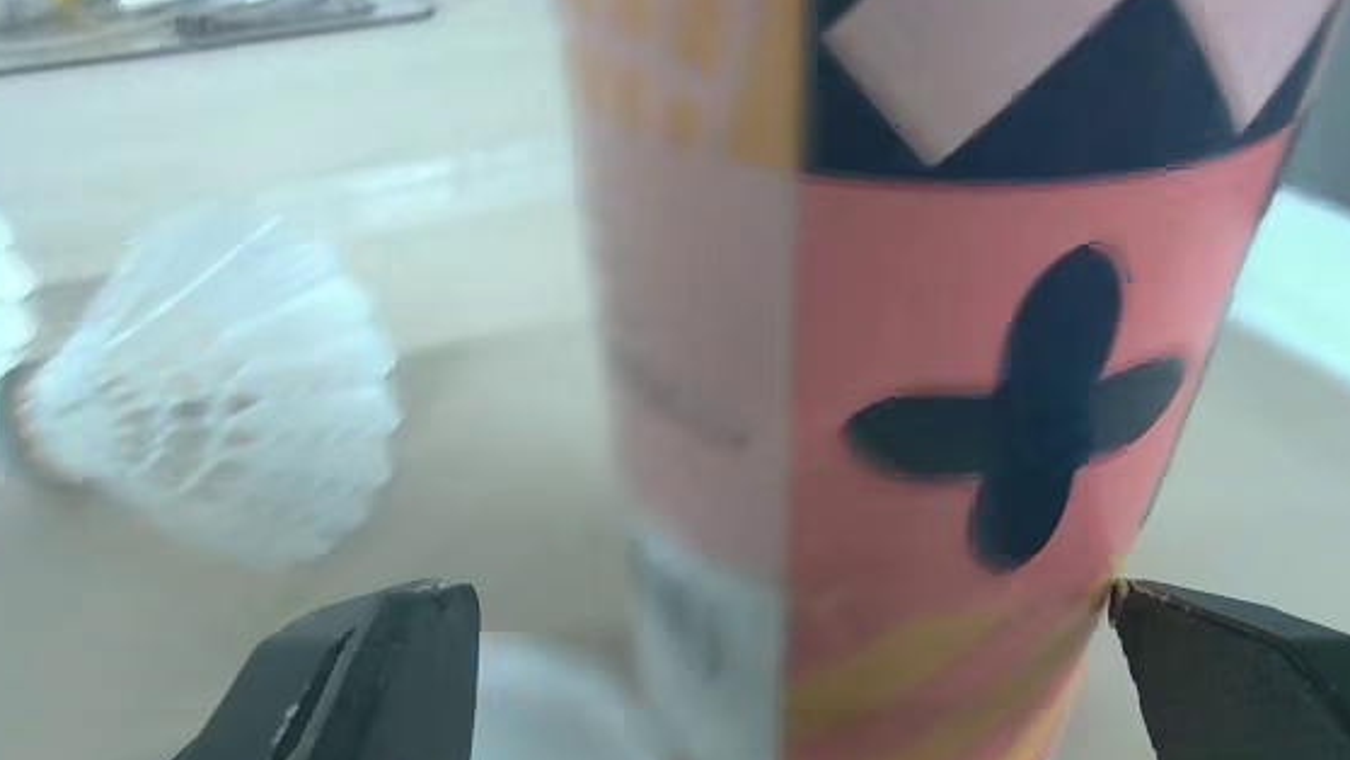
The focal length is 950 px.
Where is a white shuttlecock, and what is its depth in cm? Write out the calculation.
Position in the image: (221, 395)
Opposite edges: (150, 517), (267, 217)
Span in the image = sqrt((267 - 150)**2 + (517 - 217)**2) = 322 px
True span ~ 6.0 cm
Distance from the camera = focal length * true span / span in the image = 950 * 6.0 / 322 = 17.7 cm
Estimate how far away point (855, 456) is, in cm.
8.3
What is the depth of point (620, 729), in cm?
13.6
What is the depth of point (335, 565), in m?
0.177
